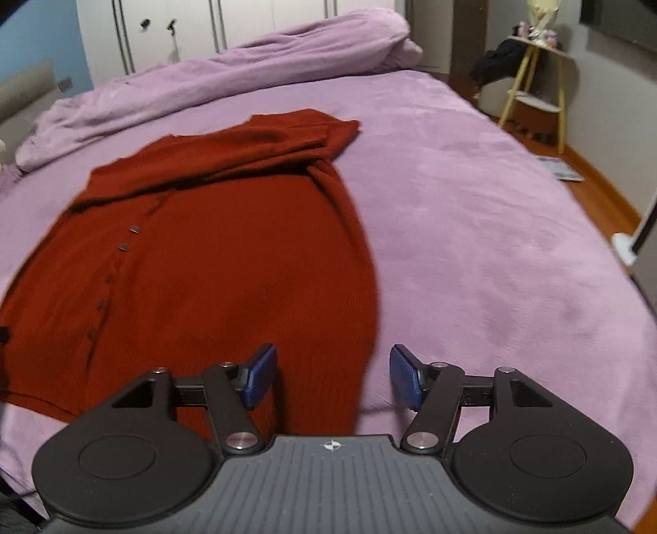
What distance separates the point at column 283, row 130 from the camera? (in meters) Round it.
0.39 m

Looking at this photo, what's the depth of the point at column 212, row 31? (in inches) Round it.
59 in

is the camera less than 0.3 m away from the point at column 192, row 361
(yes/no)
Yes

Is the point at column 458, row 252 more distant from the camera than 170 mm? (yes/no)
Yes

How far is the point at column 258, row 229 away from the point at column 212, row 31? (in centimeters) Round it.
226 cm

